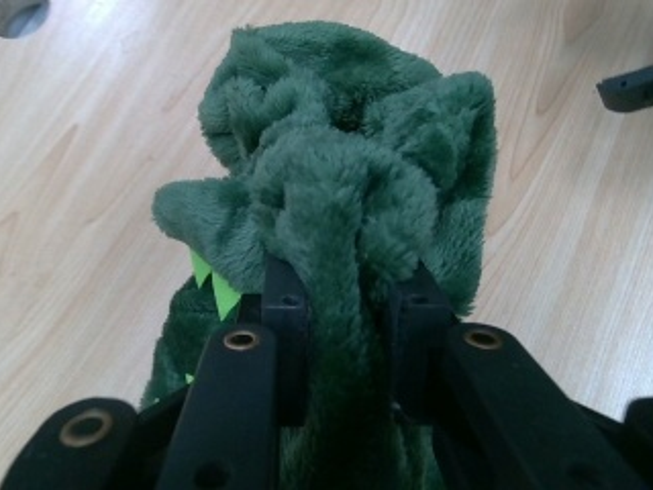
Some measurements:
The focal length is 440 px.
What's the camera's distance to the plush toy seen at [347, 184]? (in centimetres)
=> 9
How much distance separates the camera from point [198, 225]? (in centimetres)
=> 10
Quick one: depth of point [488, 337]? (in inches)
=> 3
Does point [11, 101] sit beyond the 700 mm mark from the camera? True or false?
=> False.
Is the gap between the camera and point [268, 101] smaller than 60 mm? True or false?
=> False.
